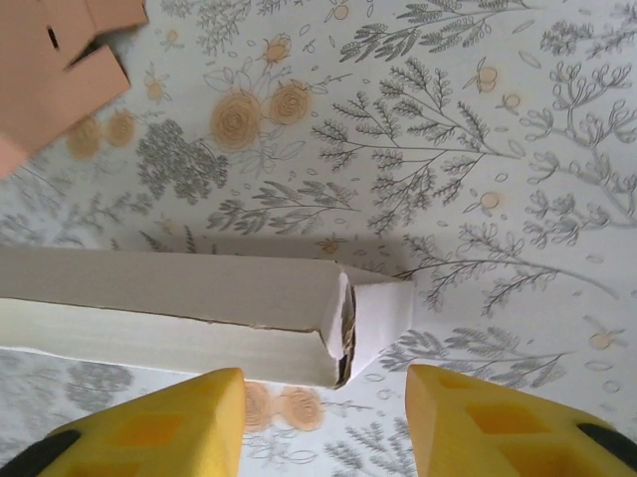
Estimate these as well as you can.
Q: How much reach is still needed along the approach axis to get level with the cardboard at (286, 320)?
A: 0.6 inches
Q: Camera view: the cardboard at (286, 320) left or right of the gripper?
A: Left
